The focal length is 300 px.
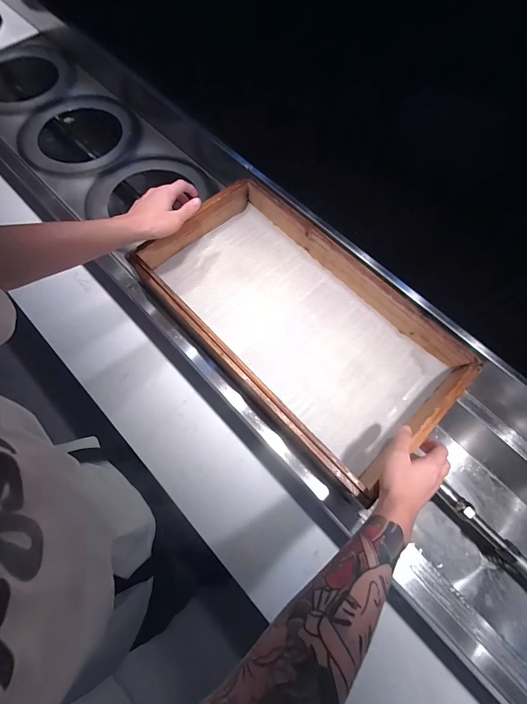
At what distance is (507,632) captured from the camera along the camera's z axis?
1.774ft

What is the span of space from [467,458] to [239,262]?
2.083ft

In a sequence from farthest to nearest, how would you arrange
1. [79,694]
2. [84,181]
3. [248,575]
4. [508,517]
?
1. [84,181]
2. [508,517]
3. [248,575]
4. [79,694]

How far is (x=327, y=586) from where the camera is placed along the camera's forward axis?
284mm

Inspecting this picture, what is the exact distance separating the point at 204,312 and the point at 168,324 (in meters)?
0.08

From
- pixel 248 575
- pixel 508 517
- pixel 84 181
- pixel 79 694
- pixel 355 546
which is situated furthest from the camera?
pixel 84 181

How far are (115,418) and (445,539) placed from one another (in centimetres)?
71.7

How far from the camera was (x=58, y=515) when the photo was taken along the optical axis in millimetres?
300

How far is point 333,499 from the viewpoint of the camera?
0.48 m

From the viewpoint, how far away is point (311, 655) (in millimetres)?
236

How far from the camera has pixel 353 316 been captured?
58.5 cm

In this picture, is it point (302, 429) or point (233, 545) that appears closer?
point (302, 429)

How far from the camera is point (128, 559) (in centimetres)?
44.1

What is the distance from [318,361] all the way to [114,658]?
53.4 cm

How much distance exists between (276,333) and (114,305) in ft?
1.36

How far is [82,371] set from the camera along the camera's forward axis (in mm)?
682

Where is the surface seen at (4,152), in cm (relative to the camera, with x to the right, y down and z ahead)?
(-60.6, -46.6, 70.8)

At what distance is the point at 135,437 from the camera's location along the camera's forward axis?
0.64 m

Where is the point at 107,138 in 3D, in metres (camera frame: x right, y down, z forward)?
(-0.421, -0.576, 0.816)

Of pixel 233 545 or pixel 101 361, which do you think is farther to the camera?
pixel 101 361

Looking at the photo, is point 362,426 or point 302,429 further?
point 362,426

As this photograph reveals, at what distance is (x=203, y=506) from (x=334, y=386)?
13.49 inches

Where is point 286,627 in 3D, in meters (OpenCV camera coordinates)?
(0.020, 0.237, 0.261)
